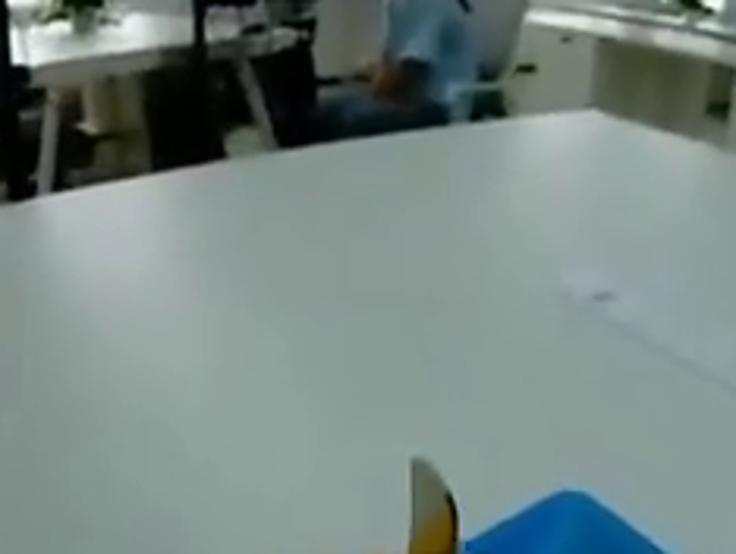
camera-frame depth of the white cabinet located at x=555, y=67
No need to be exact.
127 inches
